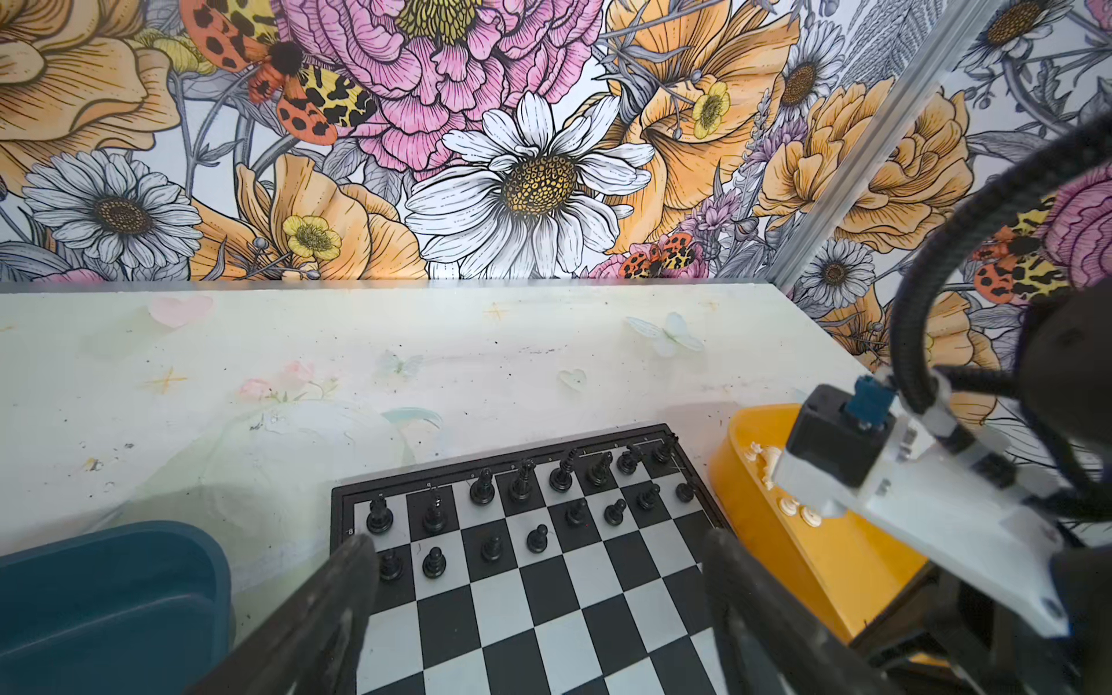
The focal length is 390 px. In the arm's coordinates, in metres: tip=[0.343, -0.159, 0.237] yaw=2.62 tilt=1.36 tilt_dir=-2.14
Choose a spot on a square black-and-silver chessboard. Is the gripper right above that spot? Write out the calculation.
Square black-and-silver chessboard: at (584, 616)
Going straight down, the gripper lands: below the image
Gap right in the image ≈ 0.079 m
Gap up in the image ≈ 0.053 m
Image right, in the arm's axes = (cos(yaw), sin(yaw)) = (cos(2.62), sin(2.62)) = (-0.867, 0.498)
Image up, in the arm's axes = (-sin(yaw), cos(yaw)) = (-0.498, -0.867)
Move = gap right × image right + gap up × image up = 0.079 × (-0.867, 0.498) + 0.053 × (-0.498, -0.867) = (-0.095, -0.007) m
New position = tip + move = (0.343, -0.159) + (-0.095, -0.007) = (0.248, -0.166) m
Length of the move = √((-0.095)² + (-0.007)²) = 0.095 m
Lined up (within 0.02 m)? 0.095 ≥ 0.02, so no
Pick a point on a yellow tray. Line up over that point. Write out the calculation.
Yellow tray: at (843, 566)
Going straight down, the gripper lands: below the image
Gap right in the image ≈ 0.342 m
Gap up in the image ≈ 0.111 m
Image right, in the arm's axes = (cos(yaw), sin(yaw)) = (cos(2.62), sin(2.62)) = (-0.867, 0.498)
Image up, in the arm's axes = (-sin(yaw), cos(yaw)) = (-0.498, -0.867)
Move = gap right × image right + gap up × image up = 0.342 × (-0.867, 0.498) + 0.111 × (-0.498, -0.867) = (-0.352, 0.074) m
New position = tip + move = (0.343, -0.159) + (-0.352, 0.074) = (-0.009, -0.085) m
Length of the move = √((-0.352)² + 0.074²) = 0.360 m
Lined up before the move (within 0.02 m)? 0.360 ≥ 0.02, so no
